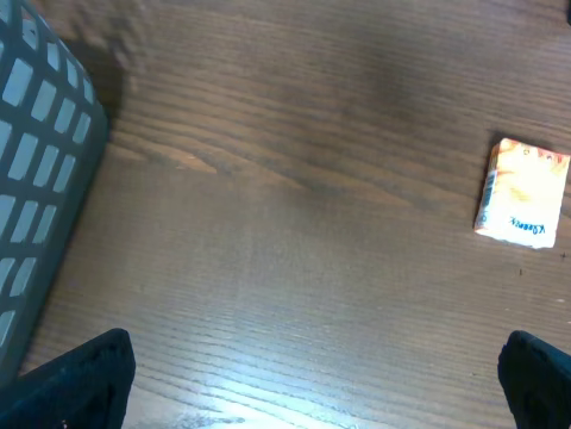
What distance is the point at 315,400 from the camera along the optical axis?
298 mm

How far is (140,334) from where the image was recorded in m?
0.315

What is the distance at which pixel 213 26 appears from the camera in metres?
0.351

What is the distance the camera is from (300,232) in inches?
12.50

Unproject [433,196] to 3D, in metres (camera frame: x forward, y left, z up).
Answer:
(0.313, -0.124, 0.015)

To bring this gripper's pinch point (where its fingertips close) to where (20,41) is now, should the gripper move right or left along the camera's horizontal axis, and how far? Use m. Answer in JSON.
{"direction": "left", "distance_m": 0.143}

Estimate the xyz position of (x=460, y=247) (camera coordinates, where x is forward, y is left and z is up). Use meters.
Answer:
(0.305, -0.144, -0.027)

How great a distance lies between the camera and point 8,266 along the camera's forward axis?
0.827 feet

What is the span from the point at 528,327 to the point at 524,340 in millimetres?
260

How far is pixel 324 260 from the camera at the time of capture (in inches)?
12.31

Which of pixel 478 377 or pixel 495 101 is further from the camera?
pixel 495 101

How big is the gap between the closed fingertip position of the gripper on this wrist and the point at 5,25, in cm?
21.8

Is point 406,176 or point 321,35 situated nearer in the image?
point 406,176

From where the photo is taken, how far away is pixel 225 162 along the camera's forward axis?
0.331m

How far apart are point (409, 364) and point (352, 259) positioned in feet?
0.305

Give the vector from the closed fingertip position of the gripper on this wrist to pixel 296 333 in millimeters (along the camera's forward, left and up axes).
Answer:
(211, -3, -60)

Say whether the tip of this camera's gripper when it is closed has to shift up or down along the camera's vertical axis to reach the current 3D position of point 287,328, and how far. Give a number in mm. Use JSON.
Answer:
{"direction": "down", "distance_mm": 56}

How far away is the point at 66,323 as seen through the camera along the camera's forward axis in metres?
0.321

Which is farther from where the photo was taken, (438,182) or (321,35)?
(321,35)

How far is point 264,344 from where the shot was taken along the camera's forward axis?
0.307 m

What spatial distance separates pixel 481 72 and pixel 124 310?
36.2 cm

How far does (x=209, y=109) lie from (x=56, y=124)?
0.121 metres

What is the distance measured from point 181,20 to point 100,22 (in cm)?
7.3

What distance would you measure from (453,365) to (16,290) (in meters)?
0.319

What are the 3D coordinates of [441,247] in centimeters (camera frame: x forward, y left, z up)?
(30.7, -12.8, -2.7)
